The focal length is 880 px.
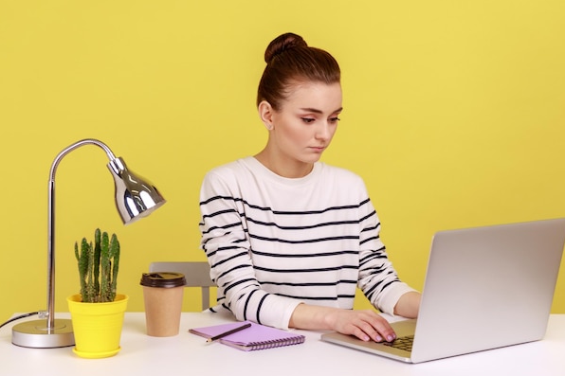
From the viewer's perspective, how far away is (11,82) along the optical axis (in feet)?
11.3

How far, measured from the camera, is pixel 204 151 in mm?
3516

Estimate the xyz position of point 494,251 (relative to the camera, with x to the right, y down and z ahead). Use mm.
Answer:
(406, 122, 1688)

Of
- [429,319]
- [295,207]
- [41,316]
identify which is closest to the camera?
[429,319]

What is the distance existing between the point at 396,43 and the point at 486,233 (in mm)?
2047

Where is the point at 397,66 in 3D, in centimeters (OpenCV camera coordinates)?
(47, -49, 359)

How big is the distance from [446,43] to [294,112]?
1548mm

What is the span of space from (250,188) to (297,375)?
0.84m

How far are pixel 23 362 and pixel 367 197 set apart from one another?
113 cm

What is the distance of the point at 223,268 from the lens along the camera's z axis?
7.04 feet

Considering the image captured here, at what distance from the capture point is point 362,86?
3.59 m

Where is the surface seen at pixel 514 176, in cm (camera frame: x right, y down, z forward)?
(96, -5, 363)

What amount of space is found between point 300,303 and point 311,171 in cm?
53

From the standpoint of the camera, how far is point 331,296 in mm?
2383

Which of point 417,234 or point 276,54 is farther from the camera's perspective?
point 417,234

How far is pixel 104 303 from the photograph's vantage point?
1687mm

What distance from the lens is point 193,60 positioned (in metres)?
3.51

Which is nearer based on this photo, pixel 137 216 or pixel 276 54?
pixel 137 216

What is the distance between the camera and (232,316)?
2148mm

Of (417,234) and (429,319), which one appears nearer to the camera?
(429,319)

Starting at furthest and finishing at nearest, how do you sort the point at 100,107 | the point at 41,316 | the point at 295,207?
the point at 100,107
the point at 295,207
the point at 41,316

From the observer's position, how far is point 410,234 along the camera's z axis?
363cm

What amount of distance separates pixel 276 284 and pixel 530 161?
1705mm
